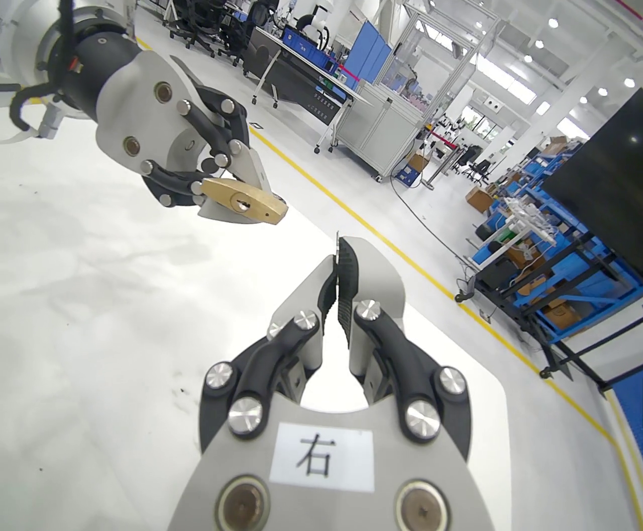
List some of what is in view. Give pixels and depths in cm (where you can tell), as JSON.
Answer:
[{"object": "padlock", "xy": [246, 201], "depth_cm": 13.9}, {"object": "thin key", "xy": [337, 243]}]

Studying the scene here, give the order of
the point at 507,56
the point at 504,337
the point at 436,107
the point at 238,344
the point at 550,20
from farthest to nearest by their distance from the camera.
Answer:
the point at 507,56, the point at 550,20, the point at 436,107, the point at 504,337, the point at 238,344

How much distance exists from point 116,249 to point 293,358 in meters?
0.331

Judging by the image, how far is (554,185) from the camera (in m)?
1.381

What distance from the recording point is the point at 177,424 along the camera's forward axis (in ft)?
0.703

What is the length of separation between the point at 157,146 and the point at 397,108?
3117 mm

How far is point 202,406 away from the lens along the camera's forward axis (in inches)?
2.55

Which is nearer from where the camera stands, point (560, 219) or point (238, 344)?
point (238, 344)

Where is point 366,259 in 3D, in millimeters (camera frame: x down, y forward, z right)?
(2, 104, 18)

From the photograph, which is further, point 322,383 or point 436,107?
point 436,107

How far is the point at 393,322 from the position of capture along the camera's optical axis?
0.271 feet

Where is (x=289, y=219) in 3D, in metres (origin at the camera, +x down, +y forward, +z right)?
(-0.074, 0.490, -0.069)

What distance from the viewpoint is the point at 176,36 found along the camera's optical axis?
3.181 m

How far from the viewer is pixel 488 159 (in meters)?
5.323

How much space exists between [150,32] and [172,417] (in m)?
4.656

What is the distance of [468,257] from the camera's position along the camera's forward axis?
9.061ft

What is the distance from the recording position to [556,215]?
2.766 metres

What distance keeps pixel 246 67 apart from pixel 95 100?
4.284m
